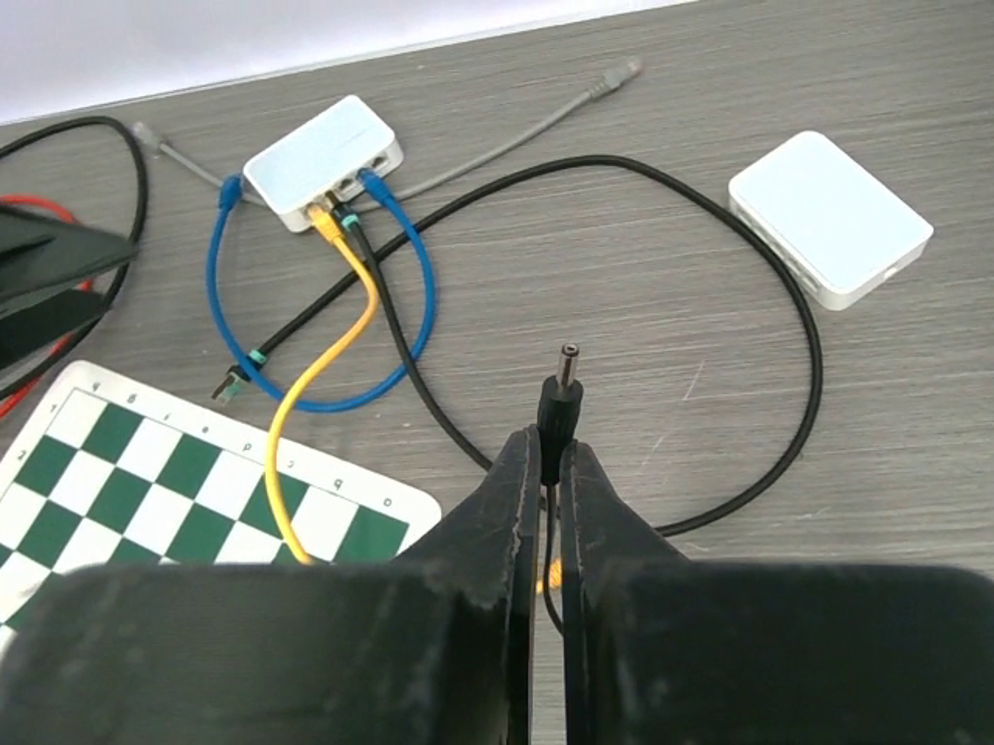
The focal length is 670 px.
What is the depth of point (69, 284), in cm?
32.9
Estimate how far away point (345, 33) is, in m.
0.57
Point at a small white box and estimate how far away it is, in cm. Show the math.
Pixel: (839, 225)
Opposite edges: (769, 154), (887, 277)
Apparent size = √((887 - 769)² + (277 - 154)²) = 170 px
Actual size ≈ 10.7 cm
Depth = focal length × actual size / apparent size = 670 × 10.7 / 170 = 42.2 cm
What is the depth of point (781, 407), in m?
0.38
